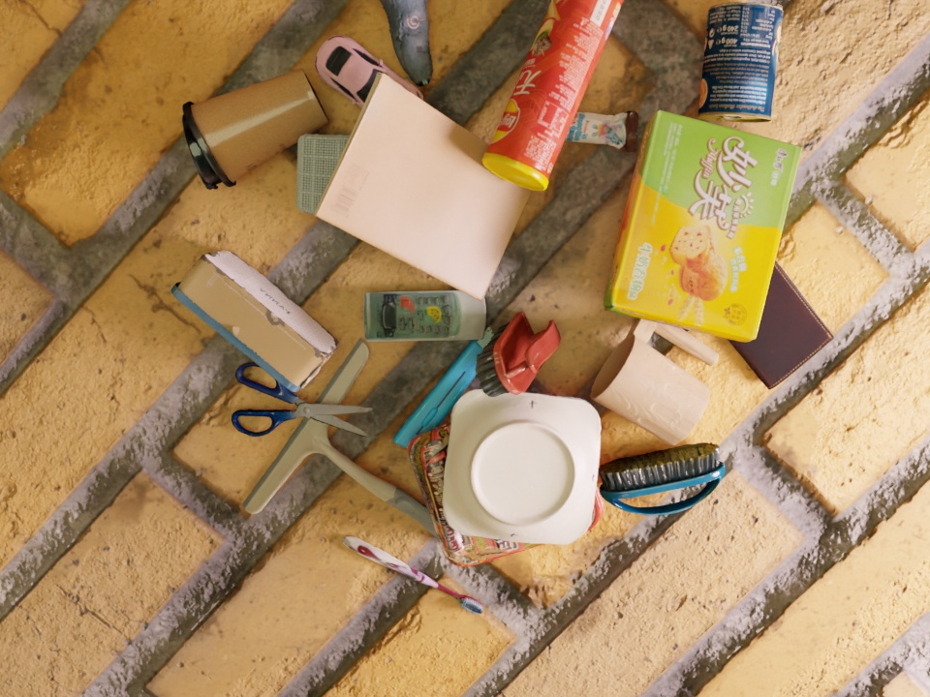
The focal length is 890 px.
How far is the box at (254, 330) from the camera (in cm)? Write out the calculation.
Edges: (192, 267), (319, 371)
Actual size parallel to the image plane ~ 17.6 cm
Size in the image = sqrt((319 - 192)**2 + (371 - 267)**2) = 164 px
Distance from the camera = focal length * actual size / size in the image = 890 * 17.6 / 164 = 95.5 cm
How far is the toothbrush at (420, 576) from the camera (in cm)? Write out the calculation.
Edges: (343, 538), (484, 610)
Actual size parallel to the image plane ~ 18.6 cm
Size in the image = sqrt((484 - 343)**2 + (610 - 538)**2) = 158 px
Distance from the camera = focal length * actual size / size in the image = 890 * 18.6 / 158 = 104.8 cm
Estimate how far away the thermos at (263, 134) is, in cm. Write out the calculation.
Edges: (189, 150), (323, 110)
Actual size parallel to the image plane ~ 14.5 cm
Size in the image = sqrt((323 - 189)**2 + (150 - 110)**2) = 140 px
Distance from the camera = focal length * actual size / size in the image = 890 * 14.5 / 140 = 92.2 cm
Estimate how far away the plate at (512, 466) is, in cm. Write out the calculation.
Edges: (444, 466), (599, 466)
Actual size parallel to the image plane ~ 16.3 cm
Size in the image = 599 - 444 = 155 px
Distance from the camera = focal length * actual size / size in the image = 890 * 16.3 / 155 = 93.6 cm
